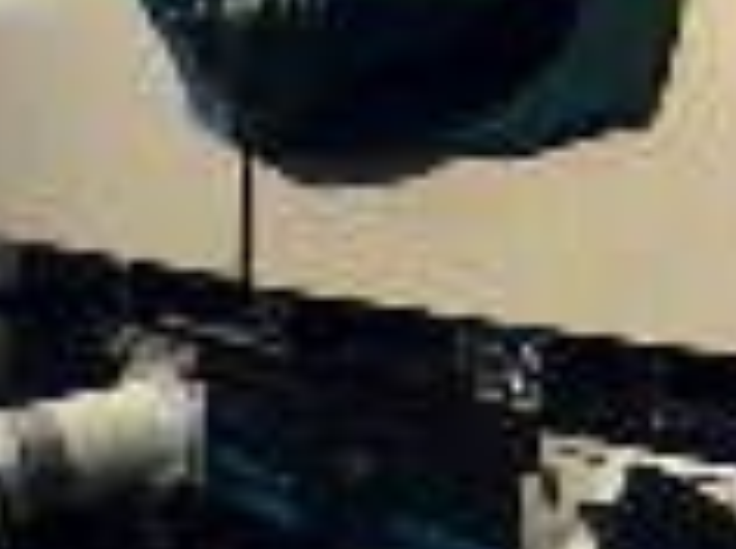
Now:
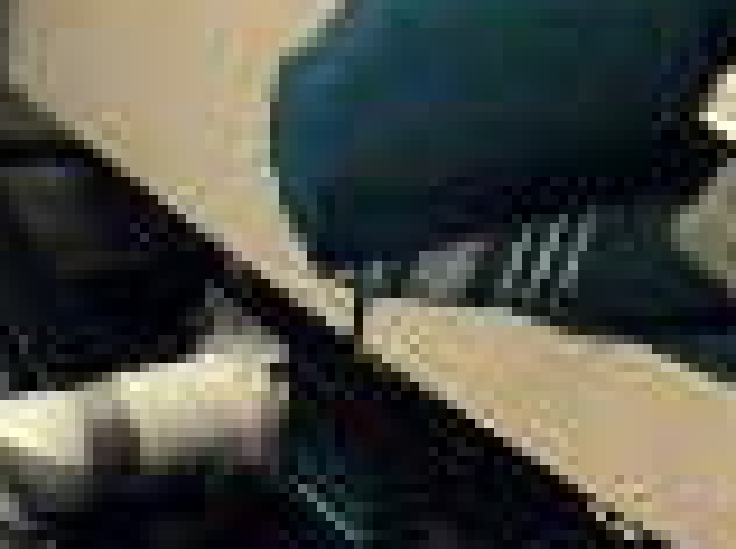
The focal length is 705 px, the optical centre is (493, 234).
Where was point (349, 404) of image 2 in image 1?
[252, 354]
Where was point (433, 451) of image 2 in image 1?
[335, 376]
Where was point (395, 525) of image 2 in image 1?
[316, 470]
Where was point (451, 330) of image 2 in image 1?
[317, 227]
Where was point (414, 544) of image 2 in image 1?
[337, 484]
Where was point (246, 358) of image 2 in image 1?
[164, 376]
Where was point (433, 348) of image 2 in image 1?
[306, 252]
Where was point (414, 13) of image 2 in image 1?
out of view
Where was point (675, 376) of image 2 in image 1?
[487, 172]
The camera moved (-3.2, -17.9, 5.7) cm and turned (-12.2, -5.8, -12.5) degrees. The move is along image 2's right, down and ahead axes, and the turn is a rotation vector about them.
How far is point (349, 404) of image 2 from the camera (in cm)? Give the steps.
Match in image 1: (252, 354)
Lens distortion: too large to triangulate
Depth ≈ 54.6 cm
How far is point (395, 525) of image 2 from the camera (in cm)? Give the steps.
Match in image 1: (316, 470)
Lens distortion: too large to triangulate
Depth ≈ 52.7 cm
